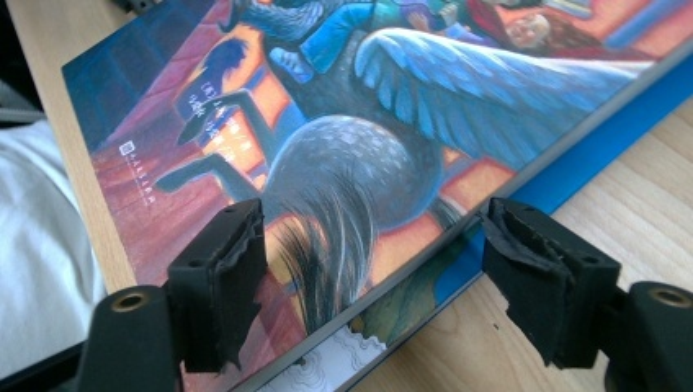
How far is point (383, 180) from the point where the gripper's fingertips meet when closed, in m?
0.013

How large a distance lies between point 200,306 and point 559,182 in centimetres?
11.0

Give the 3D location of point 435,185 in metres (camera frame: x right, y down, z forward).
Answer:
(0.026, -0.003, 0.102)

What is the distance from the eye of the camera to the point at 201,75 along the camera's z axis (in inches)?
5.50

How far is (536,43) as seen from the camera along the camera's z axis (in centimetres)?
11.5

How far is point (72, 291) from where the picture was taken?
192 mm

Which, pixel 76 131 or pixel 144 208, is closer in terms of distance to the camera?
pixel 144 208

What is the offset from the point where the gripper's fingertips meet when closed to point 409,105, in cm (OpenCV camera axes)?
(1.2, -3.6, 0.3)

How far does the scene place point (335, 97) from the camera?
0.402ft

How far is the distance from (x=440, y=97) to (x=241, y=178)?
70 mm

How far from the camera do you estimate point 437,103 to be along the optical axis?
0.371 ft

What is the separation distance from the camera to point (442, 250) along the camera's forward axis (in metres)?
0.113

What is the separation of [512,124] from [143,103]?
0.443 feet

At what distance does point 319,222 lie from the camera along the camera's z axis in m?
0.104

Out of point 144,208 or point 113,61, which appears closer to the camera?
point 144,208

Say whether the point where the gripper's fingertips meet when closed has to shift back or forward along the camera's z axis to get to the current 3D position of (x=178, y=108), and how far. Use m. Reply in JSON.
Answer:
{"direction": "forward", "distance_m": 0.022}

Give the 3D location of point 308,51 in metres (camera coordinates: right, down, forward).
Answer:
(-0.014, -0.055, 0.134)

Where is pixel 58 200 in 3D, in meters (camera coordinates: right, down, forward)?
(-0.182, 0.002, 0.223)

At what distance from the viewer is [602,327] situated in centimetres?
6.4

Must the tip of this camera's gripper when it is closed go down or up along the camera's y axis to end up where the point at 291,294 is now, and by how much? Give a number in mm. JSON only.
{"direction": "down", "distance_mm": 20}

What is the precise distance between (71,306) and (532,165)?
9.02 inches

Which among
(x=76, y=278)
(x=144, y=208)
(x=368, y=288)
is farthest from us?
(x=76, y=278)

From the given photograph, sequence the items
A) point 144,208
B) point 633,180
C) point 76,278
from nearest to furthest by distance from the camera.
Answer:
point 144,208 → point 633,180 → point 76,278

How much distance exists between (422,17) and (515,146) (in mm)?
61

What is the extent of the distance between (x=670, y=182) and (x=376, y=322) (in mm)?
131

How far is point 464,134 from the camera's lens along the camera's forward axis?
107mm
